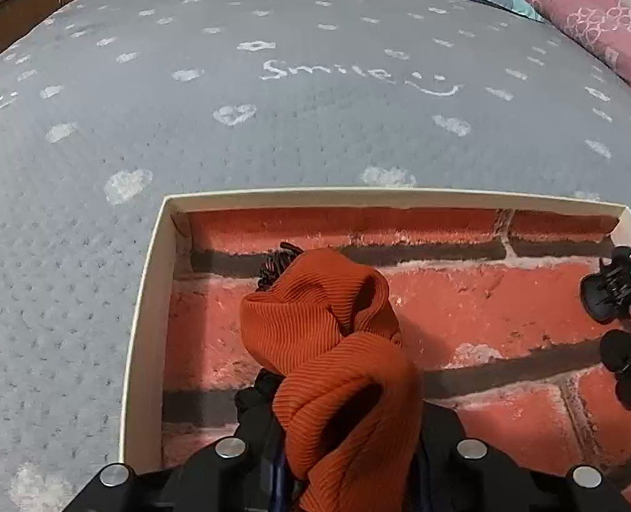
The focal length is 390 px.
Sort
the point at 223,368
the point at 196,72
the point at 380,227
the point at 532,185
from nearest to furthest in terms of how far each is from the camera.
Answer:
the point at 223,368 < the point at 380,227 < the point at 532,185 < the point at 196,72

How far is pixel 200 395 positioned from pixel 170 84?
357 millimetres

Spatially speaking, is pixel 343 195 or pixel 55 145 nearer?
pixel 343 195

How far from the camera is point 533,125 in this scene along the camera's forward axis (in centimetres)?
37.5

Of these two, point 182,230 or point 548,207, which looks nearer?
point 182,230

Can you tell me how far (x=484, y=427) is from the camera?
15.4 cm

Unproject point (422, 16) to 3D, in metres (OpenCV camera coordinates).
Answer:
(0.220, -0.531, 0.709)

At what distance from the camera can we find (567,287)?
213mm

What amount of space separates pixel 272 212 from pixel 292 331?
0.362 feet

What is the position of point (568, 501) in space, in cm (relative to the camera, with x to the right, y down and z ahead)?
(4.8, 4.7, 5.1)

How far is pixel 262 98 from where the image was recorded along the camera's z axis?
0.35 m

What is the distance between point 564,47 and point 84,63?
1.10 metres

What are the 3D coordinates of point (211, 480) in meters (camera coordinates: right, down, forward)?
(-0.021, 0.042, 0.063)

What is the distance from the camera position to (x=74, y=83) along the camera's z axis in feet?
1.33

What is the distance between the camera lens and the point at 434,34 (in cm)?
60.5

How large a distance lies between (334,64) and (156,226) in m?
0.35

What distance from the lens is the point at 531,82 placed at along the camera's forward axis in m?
0.49

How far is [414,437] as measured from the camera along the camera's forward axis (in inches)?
2.90

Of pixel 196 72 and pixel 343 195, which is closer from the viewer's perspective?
pixel 343 195

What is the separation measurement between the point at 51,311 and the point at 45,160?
181 mm

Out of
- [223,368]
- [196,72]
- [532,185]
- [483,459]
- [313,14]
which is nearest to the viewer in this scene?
[483,459]

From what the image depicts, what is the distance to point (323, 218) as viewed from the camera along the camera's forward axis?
8.57 inches

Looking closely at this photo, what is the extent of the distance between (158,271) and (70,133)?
25.5cm
